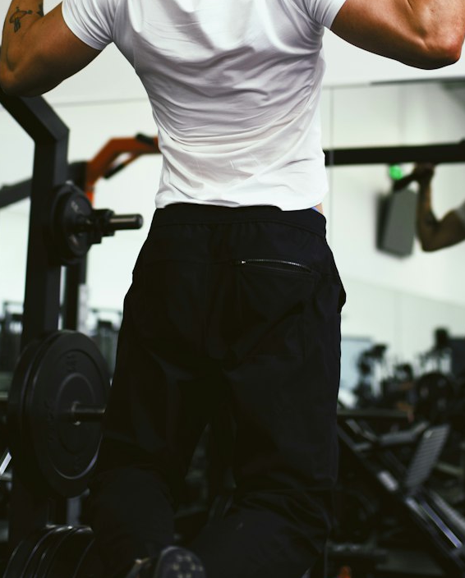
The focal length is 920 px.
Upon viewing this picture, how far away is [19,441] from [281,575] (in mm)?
975

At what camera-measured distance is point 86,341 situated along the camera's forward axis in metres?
2.17

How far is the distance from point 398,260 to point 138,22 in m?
3.07

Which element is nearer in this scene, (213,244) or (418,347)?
(213,244)

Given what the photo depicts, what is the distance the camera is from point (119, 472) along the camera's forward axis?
123 cm

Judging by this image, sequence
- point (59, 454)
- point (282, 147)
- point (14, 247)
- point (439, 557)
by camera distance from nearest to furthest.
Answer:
point (282, 147) → point (59, 454) → point (439, 557) → point (14, 247)

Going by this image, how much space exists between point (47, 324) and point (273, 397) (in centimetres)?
117

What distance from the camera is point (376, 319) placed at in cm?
461

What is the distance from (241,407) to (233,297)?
14cm

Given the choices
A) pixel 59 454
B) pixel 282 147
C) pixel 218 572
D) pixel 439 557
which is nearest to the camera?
pixel 218 572

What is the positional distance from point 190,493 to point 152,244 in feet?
11.4

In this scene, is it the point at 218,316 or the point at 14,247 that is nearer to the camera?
the point at 218,316

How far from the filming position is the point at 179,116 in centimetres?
132

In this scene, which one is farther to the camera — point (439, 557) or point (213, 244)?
point (439, 557)

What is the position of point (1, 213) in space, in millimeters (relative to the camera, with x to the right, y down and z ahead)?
(-1140, -377, 4550)

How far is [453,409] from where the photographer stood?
488 cm

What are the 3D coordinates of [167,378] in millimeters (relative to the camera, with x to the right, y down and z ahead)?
(-86, 117, 1229)

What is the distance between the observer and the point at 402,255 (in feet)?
13.8

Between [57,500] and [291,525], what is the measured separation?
3.63 ft

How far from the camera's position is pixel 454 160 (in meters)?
3.44

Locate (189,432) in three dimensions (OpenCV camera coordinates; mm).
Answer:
(-58, 193, 1271)

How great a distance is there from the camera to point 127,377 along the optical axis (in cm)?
126

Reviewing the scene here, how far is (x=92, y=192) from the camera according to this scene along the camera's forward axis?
3738mm
